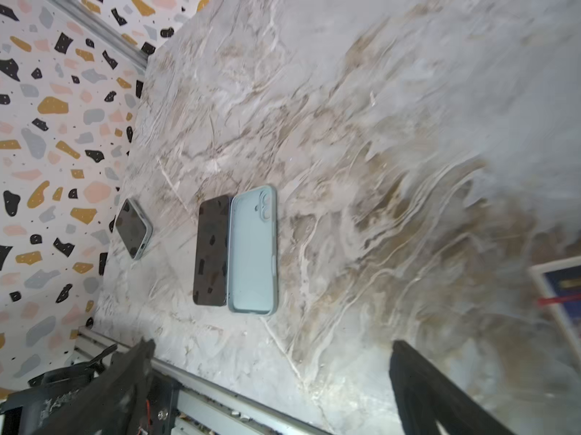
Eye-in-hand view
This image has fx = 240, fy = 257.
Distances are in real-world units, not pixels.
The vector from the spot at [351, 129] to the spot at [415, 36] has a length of 0.106 meters.
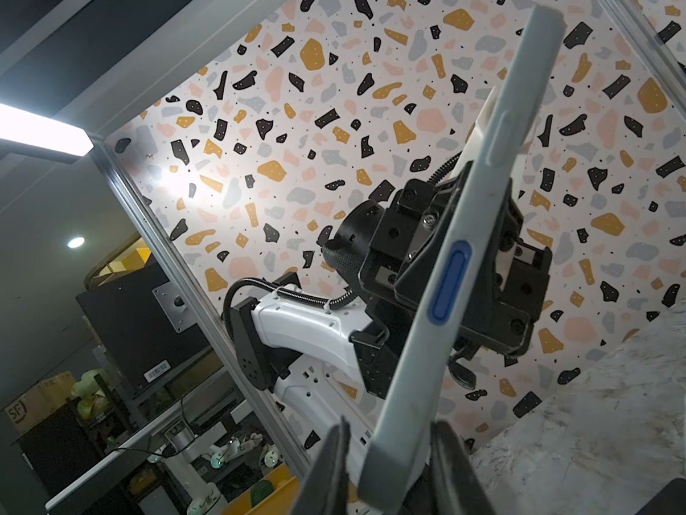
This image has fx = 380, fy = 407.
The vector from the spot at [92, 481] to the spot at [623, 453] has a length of 0.891 meters.
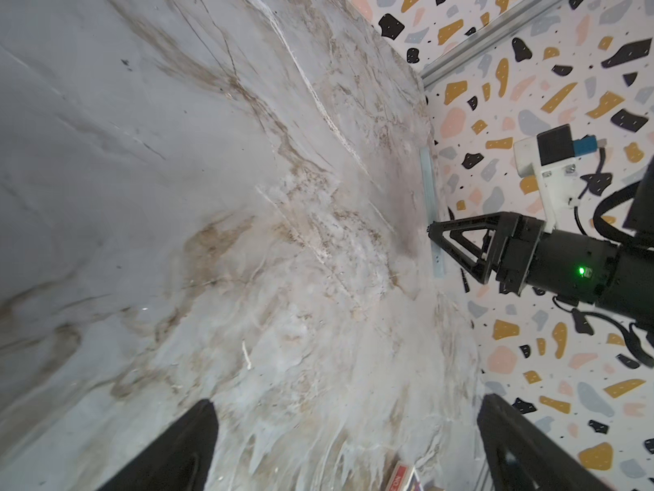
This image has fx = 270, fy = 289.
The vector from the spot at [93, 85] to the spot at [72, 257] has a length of 0.089 meters.
